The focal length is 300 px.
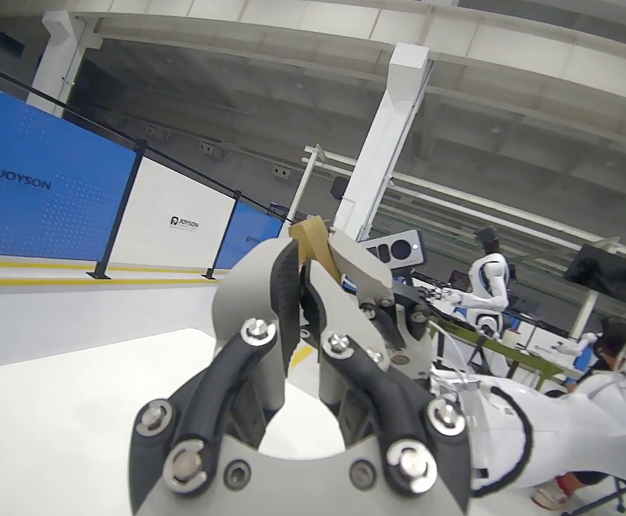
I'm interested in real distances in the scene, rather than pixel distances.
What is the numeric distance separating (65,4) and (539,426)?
707.3 cm

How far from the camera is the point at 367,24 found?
3256mm

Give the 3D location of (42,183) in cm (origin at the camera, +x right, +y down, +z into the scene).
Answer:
(-168.5, -47.0, 174.7)

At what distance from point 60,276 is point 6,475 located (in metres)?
2.175

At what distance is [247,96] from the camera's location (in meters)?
6.447

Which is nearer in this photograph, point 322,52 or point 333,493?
point 333,493

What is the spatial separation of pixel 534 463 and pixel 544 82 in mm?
3688

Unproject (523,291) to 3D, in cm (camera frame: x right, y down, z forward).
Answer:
(446.9, 71.1, 615.0)

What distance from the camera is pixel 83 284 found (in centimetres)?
198.8

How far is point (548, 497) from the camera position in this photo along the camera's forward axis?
163.7cm

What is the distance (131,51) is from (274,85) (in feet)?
9.634

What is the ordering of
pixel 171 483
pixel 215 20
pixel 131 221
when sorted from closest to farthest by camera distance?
pixel 171 483 → pixel 131 221 → pixel 215 20

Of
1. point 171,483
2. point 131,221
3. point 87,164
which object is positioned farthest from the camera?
point 131,221

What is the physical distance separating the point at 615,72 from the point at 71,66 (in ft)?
23.860

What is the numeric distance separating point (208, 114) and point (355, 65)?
4.429 meters

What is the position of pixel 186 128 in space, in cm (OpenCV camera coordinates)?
(-300.8, -308.3, 700.6)

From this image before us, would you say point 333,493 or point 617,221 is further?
point 617,221

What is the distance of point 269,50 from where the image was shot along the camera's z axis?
13.456 feet

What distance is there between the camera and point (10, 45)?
5029mm

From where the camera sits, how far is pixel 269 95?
622.9 cm

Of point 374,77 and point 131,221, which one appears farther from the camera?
point 374,77

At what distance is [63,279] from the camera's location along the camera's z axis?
6.219ft

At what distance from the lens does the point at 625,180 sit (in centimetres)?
458.5
